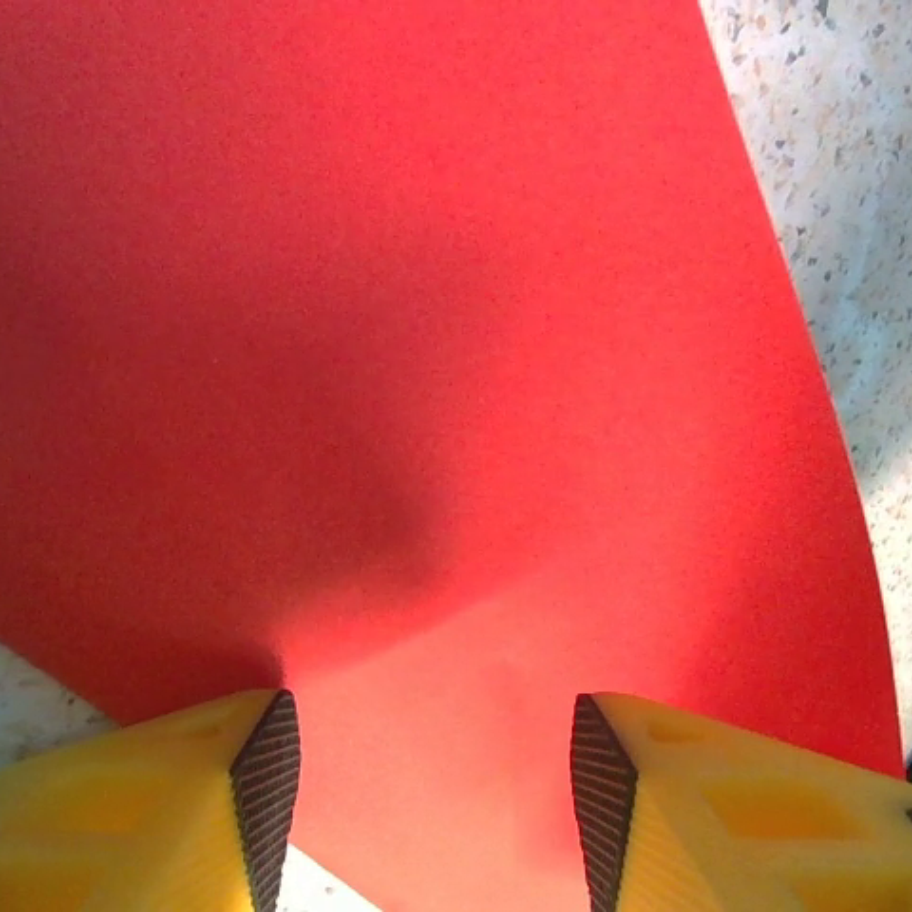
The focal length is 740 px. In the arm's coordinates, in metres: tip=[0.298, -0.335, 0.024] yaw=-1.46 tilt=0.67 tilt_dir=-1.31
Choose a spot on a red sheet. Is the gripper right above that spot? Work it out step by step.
Red sheet: pixel (344, 352)
Spot straight below the gripper: (389, 686)
Offset right in the picture ≈ -0.004 m
Offset up in the picture ≈ 0.047 m
Picture right, in the arm's axes = (cos(yaw), sin(yaw)) = (cos(-1.46), sin(-1.46)) = (0.111, -0.994)
Picture up, in the arm's axes = (-sin(yaw), cos(yaw)) = (0.994, 0.111)
Move = offset right × picture right + offset up × picture up = -0.004 × (0.111, -0.994) + 0.047 × (0.994, 0.111) = (0.046, 0.009) m
Target = tip + move = (0.298, -0.335) + (0.046, 0.009) = (0.344, -0.326) m
Length of the move = √(0.046² + 0.009²) = 0.047 m
Lined up (within 0.02 m)? 0.047 ≥ 0.02, so no
